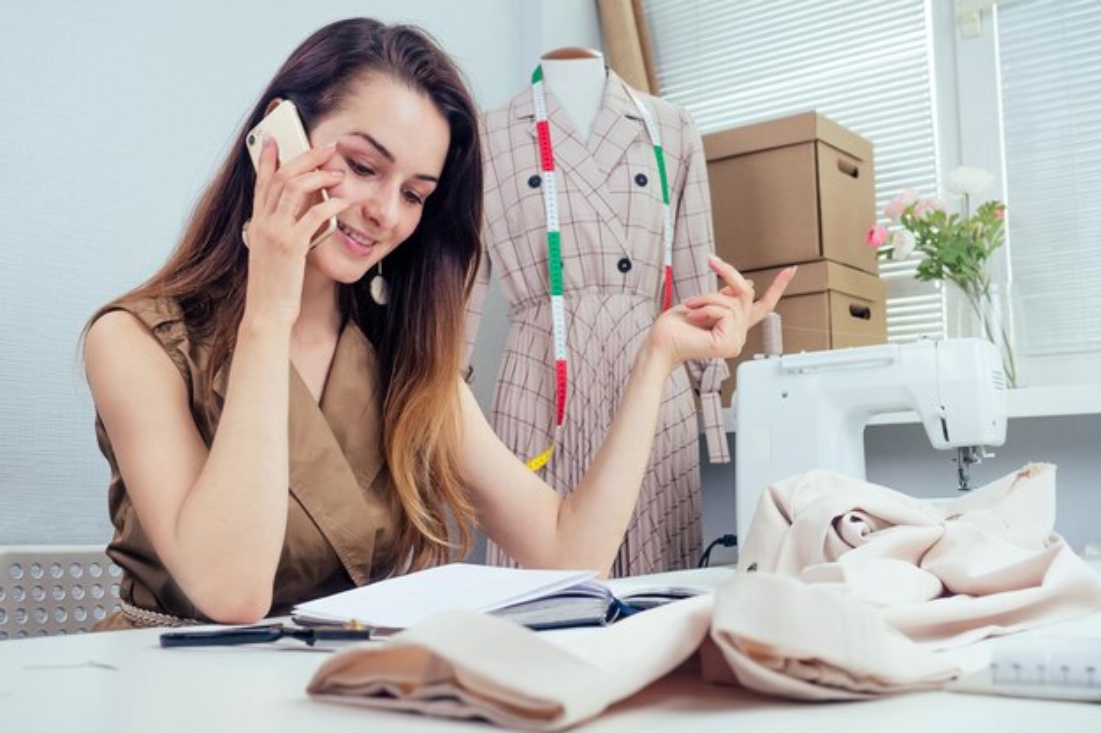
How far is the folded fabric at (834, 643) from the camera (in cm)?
58.8
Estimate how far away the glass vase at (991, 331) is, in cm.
252.5
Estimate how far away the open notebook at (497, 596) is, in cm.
99.1
